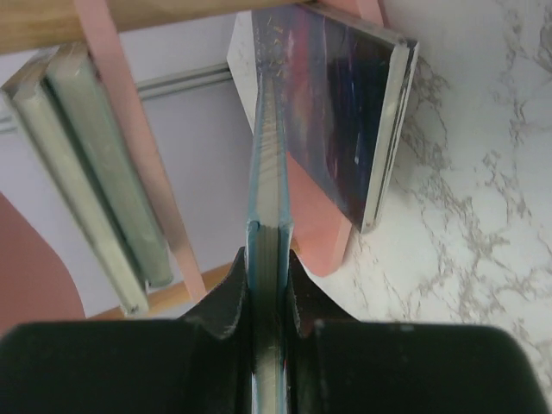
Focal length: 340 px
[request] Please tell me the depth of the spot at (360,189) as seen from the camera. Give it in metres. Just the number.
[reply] 0.256
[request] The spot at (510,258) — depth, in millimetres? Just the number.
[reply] 210
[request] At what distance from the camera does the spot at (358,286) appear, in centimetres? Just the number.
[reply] 43.3
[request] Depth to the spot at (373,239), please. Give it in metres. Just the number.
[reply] 0.359
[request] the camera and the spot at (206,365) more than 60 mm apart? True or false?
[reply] False.
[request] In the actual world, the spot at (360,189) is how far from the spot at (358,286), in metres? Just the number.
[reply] 0.215
